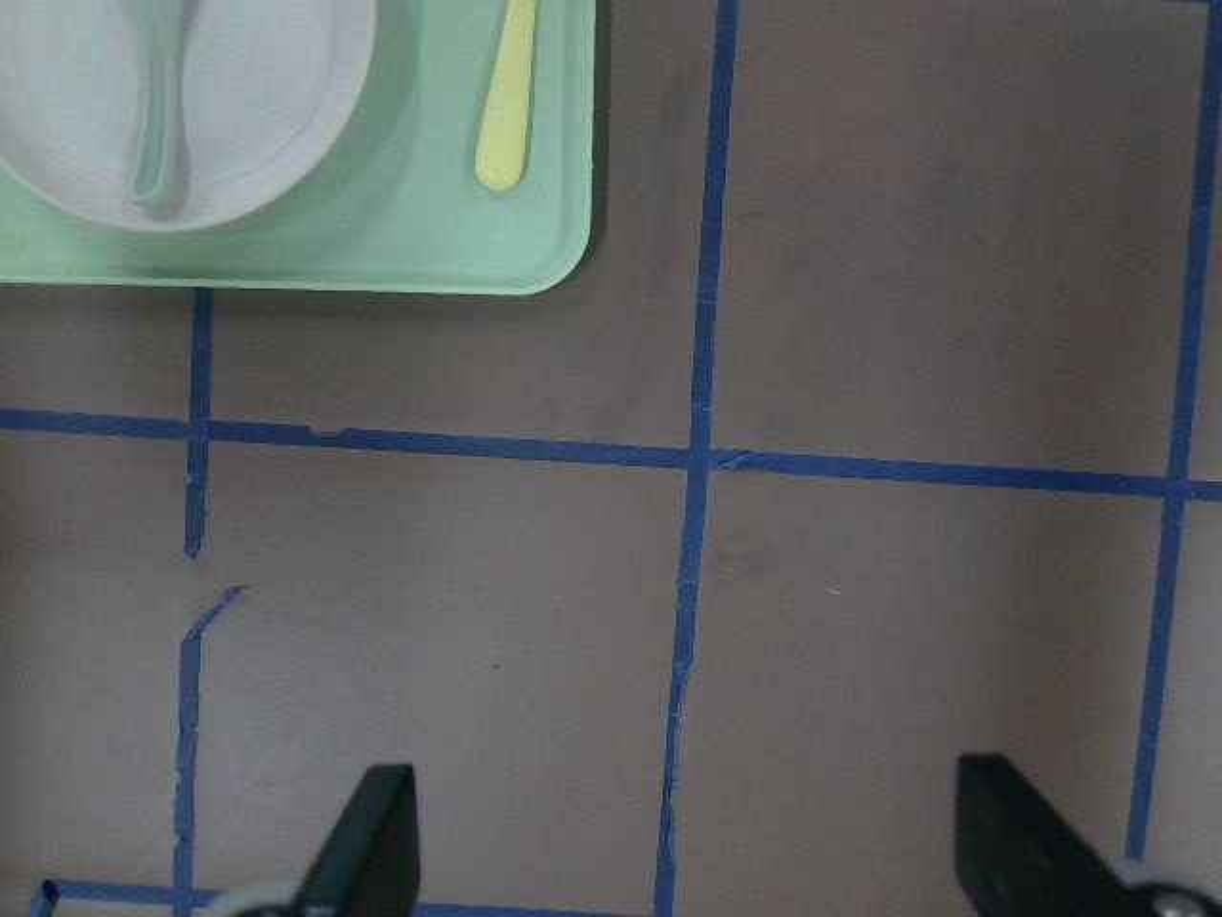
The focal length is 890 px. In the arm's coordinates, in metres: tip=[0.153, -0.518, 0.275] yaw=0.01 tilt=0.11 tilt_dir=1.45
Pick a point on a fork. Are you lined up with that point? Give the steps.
Fork: pixel (506, 98)
Where the gripper would land: (637, 580)
Offset right in the image: about -0.058 m
Offset up in the image: about 0.231 m
Image right, in the arm's axes = (cos(yaw), sin(yaw)) = (cos(0.01), sin(0.01)) = (1.000, 0.010)
Image up, in the arm's axes = (-sin(yaw), cos(yaw)) = (-0.010, 1.000)
Move = offset right * image right + offset up * image up = -0.058 * (1.000, 0.010) + 0.231 * (-0.010, 1.000) = (-0.060, 0.230) m
Target = tip + move = (0.153, -0.518) + (-0.060, 0.230) = (0.093, -0.288) m
Distance to move = sqrt((-0.060)^2 + 0.230^2) = 0.238 m
Lined up (within 0.02 m)? 0.238 >= 0.02, so no
